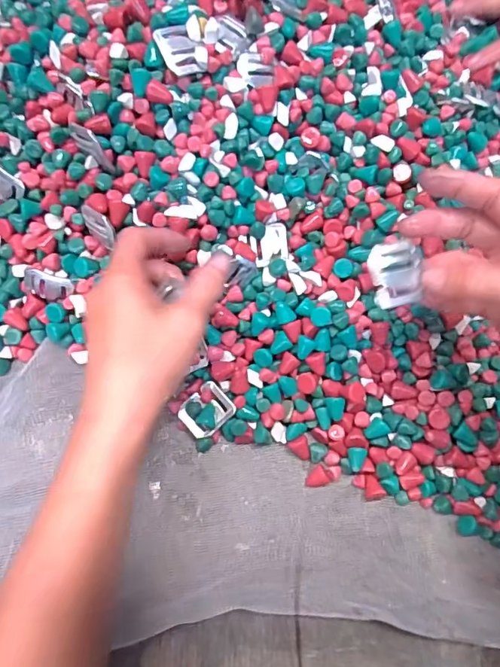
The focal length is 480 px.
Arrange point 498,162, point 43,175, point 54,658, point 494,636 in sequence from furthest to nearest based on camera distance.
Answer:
point 498,162 > point 43,175 > point 494,636 > point 54,658

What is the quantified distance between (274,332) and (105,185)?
0.509 feet

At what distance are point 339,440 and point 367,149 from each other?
209mm

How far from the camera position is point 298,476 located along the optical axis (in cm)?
34.8

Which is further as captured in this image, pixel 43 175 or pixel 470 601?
pixel 43 175

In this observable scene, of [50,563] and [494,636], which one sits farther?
[494,636]

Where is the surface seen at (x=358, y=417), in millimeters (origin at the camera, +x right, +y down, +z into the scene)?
(77, 60, 344)

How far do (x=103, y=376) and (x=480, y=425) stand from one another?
0.835 ft

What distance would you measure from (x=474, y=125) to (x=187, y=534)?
367 millimetres

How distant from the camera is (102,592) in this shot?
235 millimetres

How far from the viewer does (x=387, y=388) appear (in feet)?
1.14

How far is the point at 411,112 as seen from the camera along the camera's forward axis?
0.35 meters

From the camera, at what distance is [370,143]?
0.35 m

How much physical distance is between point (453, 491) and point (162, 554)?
202 millimetres

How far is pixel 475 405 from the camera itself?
341 millimetres

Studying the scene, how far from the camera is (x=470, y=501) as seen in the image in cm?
33.7

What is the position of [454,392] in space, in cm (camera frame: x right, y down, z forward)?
(14.6, 4.2, 34.5)

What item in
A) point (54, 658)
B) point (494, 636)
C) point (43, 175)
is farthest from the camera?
point (43, 175)

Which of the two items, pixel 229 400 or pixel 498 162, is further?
pixel 498 162

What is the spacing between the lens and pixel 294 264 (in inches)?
13.81

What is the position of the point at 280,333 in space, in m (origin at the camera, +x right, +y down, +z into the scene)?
(0.022, 0.000, 0.345)

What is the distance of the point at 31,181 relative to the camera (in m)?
0.34

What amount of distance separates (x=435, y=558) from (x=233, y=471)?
15.3 centimetres
